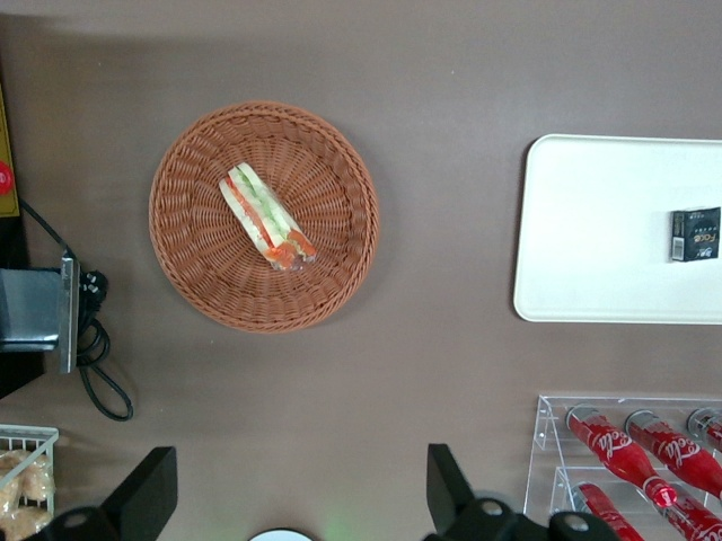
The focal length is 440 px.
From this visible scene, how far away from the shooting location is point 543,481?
2.323 feet

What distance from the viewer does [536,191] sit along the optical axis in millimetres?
611

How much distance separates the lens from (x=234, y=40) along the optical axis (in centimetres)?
56.3

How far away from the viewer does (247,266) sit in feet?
1.993

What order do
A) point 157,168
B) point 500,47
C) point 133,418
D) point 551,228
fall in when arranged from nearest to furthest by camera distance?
point 157,168 < point 500,47 < point 551,228 < point 133,418

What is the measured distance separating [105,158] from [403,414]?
0.563 m

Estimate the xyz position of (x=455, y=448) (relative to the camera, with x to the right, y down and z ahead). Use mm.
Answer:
(145, 273, 692)

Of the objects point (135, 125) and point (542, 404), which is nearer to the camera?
point (135, 125)

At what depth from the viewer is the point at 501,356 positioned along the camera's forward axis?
66.3cm

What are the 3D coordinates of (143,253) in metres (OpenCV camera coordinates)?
(-0.311, -0.033, 0.615)

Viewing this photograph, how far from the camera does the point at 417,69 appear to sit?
57.7 centimetres

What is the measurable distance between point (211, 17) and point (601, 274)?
2.107ft

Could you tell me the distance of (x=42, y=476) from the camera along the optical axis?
2.132 ft

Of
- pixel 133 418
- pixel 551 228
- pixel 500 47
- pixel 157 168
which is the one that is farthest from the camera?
pixel 133 418

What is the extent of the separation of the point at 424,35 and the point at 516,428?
23.29 inches

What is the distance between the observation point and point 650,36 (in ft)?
1.896

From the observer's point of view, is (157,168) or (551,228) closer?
(157,168)

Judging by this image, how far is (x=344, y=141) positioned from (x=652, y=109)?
42.9cm

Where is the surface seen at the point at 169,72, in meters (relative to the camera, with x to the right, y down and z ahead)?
(-0.254, -0.267, 0.569)

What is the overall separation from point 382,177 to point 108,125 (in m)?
0.373

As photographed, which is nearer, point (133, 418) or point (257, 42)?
point (257, 42)

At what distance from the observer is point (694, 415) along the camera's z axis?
0.687 metres

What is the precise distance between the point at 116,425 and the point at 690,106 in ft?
3.121
